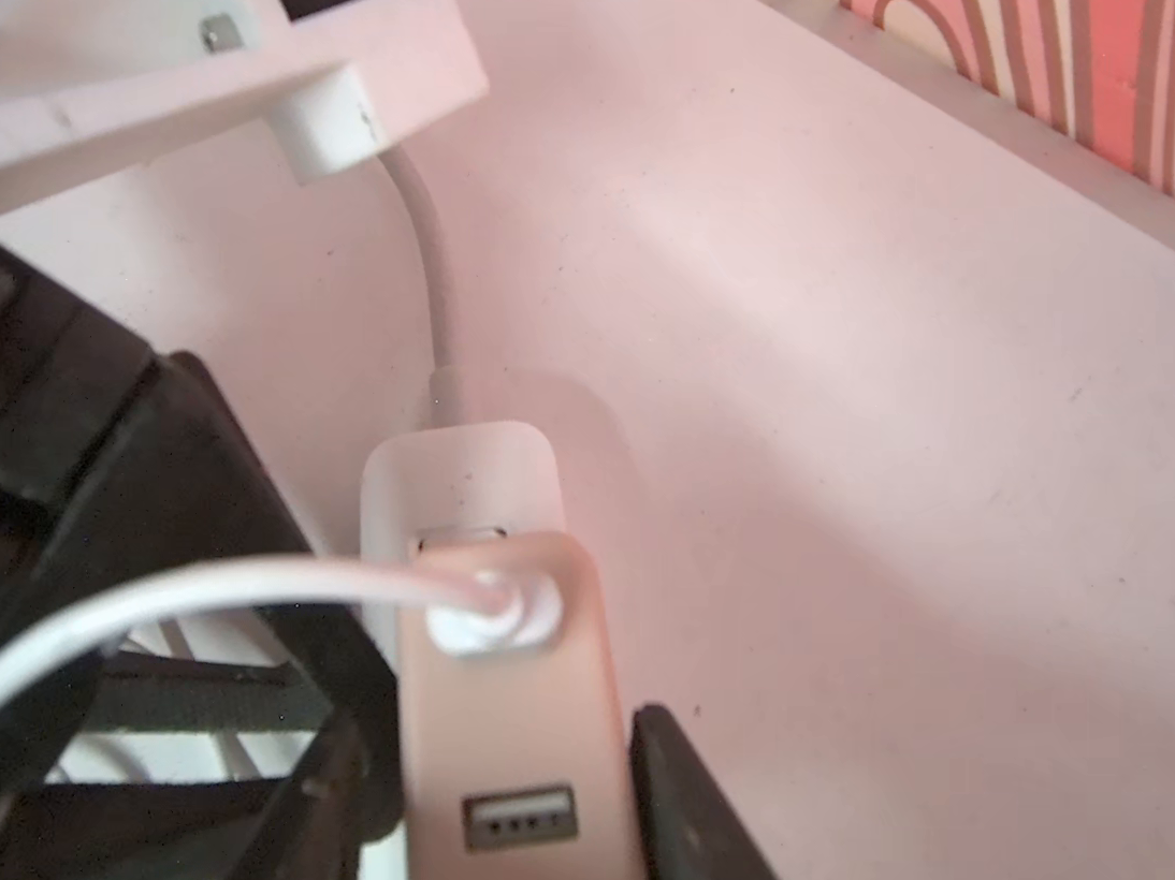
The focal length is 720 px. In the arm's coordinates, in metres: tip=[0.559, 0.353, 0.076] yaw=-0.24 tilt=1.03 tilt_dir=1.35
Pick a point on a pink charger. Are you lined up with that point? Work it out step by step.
Pink charger: at (518, 765)
Where the gripper would land, going straight down: (507, 746)
Gap right in the image ≈ 0.002 m
Gap up in the image ≈ -0.003 m
Image right, in the arm's axes = (cos(yaw), sin(yaw)) = (cos(-0.24), sin(-0.24)) = (0.971, -0.238)
Image up, in the arm's axes = (-sin(yaw), cos(yaw)) = (0.238, 0.971)
Move = gap right × image right + gap up × image up = 0.002 × (0.971, -0.238) + (-0.003) × (0.238, 0.971) = (0.001, -0.003) m
New position = tip + move = (0.559, 0.353) + (0.001, -0.003) = (0.560, 0.350) m
Distance to move = √(0.001² + (-0.003)²) = 0.003 m
Lined up (within 0.02 m)? 0.003 < 0.02, so yes
